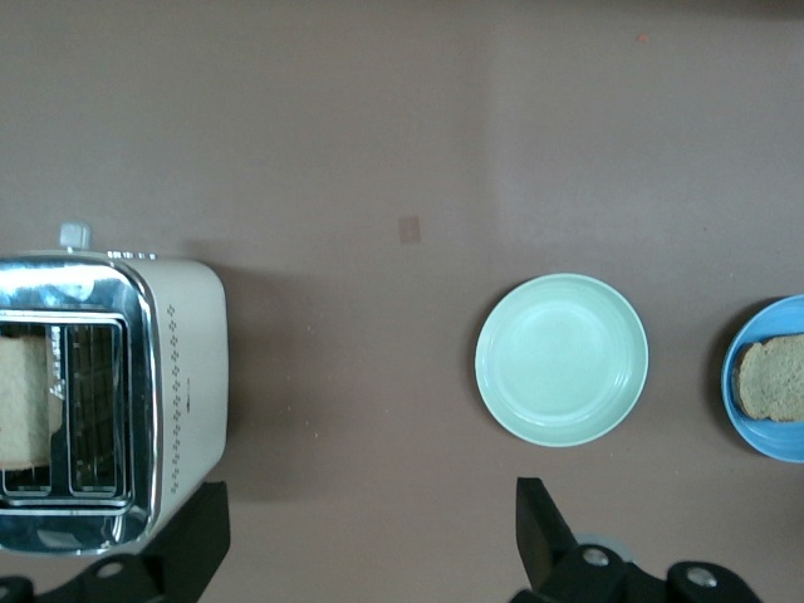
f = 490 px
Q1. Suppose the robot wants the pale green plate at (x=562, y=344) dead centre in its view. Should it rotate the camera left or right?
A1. right

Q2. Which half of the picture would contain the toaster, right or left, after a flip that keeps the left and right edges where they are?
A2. left

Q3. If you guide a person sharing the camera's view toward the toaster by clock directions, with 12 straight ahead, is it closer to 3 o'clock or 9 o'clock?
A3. 9 o'clock

